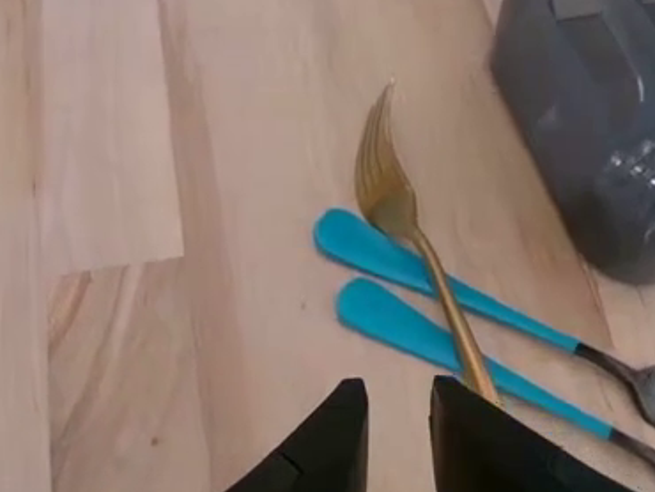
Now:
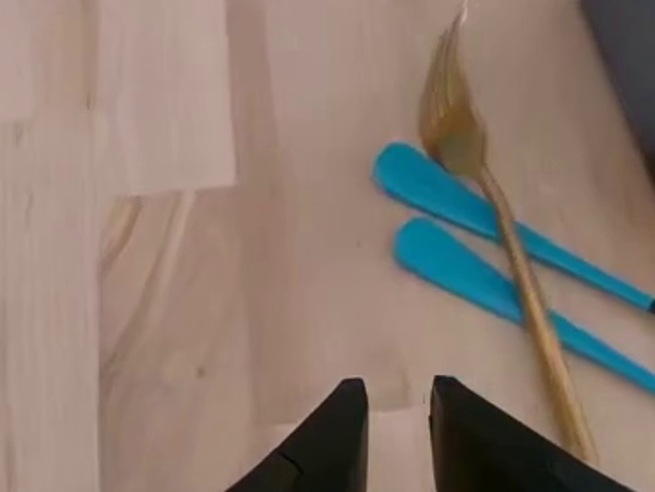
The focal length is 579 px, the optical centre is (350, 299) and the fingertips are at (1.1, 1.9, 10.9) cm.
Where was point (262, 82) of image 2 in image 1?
[205, 157]
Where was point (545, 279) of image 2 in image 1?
[479, 328]
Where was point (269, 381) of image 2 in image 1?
[224, 445]
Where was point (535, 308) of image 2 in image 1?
[471, 356]
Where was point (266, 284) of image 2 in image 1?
[216, 350]
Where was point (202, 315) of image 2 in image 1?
[154, 385]
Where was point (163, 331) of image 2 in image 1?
[115, 404]
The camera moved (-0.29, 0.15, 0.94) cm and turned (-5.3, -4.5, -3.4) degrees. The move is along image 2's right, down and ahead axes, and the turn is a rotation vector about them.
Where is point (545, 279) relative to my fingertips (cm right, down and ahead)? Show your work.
Match in image 1: (479, 328)
Lens distortion: small
Without the rotation = (479, 328) rotated by (5.3, 4.5, 3.4) degrees = (527, 284)
Shift in x = 527 - 545 = -18 px
Pixels from centre = 527 - 350 = 177 px
Depth = (focal length · move right - pixels from centre · move ahead) / shift = (579 · (-0.29) - 177 · 0.94) / (-18) = (-167.91 - 166.38) / (-18) = -334.29 / (-18) = 18.6 cm
Right of the camera = (x - centre x) · depth / focal length = (545 - 350) · 18.6 / 579 = 6.3 cm
Down from the camera = (y - centre y) · depth / focal length = (279 - 299) · 18.6 / 579 = -0.6 cm
From the fingertips = (right, down, depth) - fingertips = (6.3, -0.6, 18.6) - (1.1, 1.9, 10.9) = (5.2, -2.5, 7.7) cm
Would the fingertips close on that exact spot? no
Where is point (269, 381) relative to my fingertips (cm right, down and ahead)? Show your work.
Match in image 1: (224, 445)
Lens distortion: small
Without the rotation = (224, 445) rotated by (5.3, 4.5, 3.4) degrees = (266, 381)
Shift in x = 266 - 269 = -3 px, too small to triangulate
Estimated depth ≈ 17.4 cm
Right of the camera = (x - centre x) · depth / focal length = (269 - 350) · 17.4 / 579 = -2.4 cm
Down from the camera = (y - centre y) · depth / focal length = (381 - 299) · 17.4 / 579 = 2.5 cm
From the fingertips = (right, down, depth) - fingertips = (-2.4, 2.5, 17.4) - (1.1, 1.9, 10.9) = (-3.5, 0.6, 6.5) cm
Would the fingertips close on that exact spot? no
